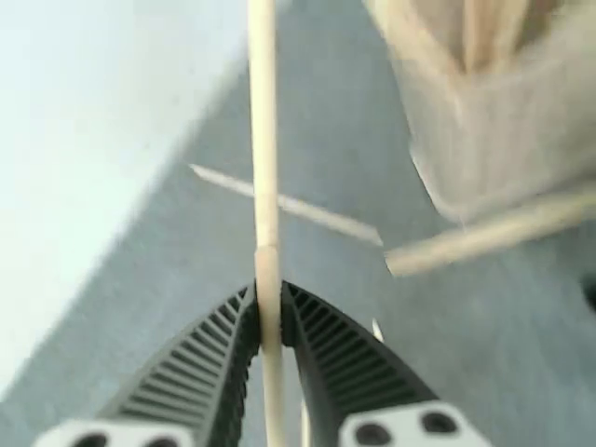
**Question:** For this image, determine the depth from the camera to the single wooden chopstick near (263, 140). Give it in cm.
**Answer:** Approximately 11.1 cm.

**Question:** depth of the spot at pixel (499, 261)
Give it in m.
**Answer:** Approximately 0.285 m.

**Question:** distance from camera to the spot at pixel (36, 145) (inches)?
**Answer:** Approximately 14.2 in.

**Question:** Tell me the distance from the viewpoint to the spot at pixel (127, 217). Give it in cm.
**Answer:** Approximately 34.9 cm.

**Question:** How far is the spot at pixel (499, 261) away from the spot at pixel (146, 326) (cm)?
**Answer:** Approximately 25.9 cm.

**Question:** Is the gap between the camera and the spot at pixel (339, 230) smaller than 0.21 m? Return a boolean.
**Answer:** False

